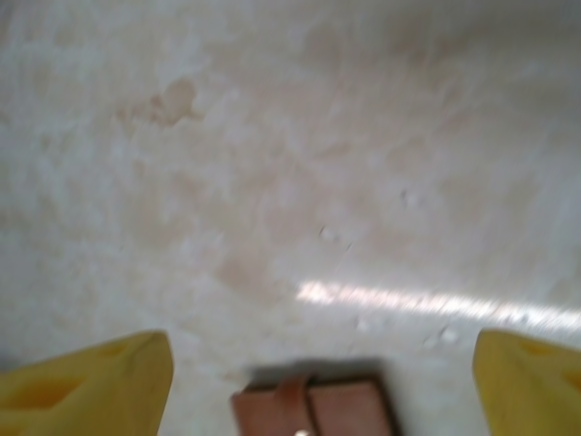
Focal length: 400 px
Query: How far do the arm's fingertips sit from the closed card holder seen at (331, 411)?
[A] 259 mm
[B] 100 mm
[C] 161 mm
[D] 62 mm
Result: C
